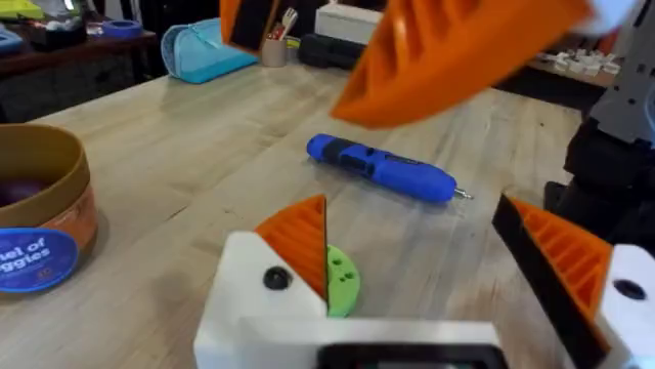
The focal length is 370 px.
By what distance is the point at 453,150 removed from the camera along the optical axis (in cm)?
62.2

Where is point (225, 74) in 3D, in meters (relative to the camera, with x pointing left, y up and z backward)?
(0.213, 0.245, -0.804)

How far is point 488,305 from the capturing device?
0.362 meters

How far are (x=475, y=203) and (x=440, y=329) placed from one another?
41.7 centimetres

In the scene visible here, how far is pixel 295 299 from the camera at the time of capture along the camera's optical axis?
144mm

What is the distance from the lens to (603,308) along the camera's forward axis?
0.106m

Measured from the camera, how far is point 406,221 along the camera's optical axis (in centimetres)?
45.5

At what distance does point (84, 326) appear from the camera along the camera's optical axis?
303 millimetres

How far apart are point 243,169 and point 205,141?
0.319 feet

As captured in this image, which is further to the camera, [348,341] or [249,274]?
[249,274]

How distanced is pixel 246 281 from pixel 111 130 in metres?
0.518

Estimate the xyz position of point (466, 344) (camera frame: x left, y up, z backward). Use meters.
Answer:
(-0.044, -0.049, -0.116)

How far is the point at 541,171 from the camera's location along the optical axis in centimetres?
59.3

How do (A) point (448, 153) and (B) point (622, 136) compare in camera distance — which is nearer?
(B) point (622, 136)

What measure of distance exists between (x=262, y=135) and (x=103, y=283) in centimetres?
32.5

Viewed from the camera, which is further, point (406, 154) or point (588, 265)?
point (406, 154)

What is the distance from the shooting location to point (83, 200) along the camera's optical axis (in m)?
0.322
